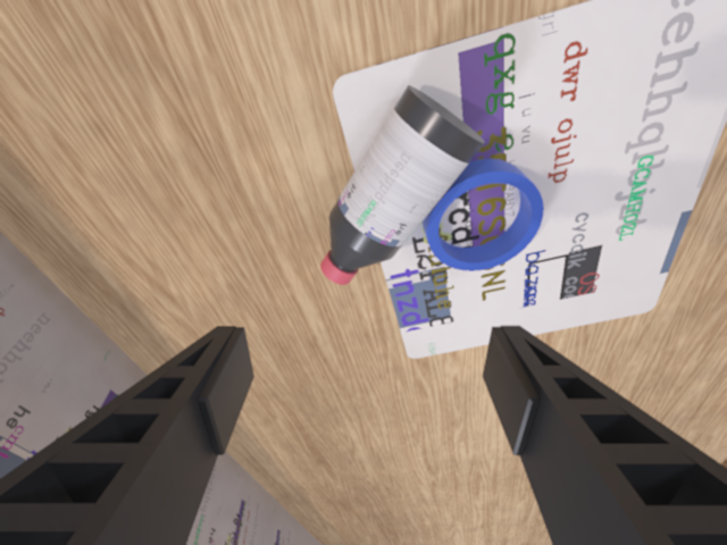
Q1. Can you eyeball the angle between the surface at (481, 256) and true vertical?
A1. 1 deg

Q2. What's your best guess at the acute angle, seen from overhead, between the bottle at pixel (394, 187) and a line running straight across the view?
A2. 59 deg

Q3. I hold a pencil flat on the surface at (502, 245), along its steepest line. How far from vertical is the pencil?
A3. 0 deg

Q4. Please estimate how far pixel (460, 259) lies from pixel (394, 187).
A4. 118mm

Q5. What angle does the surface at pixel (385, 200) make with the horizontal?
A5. 21 deg

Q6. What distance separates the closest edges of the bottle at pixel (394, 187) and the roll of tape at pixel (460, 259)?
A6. 9mm

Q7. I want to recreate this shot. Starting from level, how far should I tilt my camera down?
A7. 51 deg

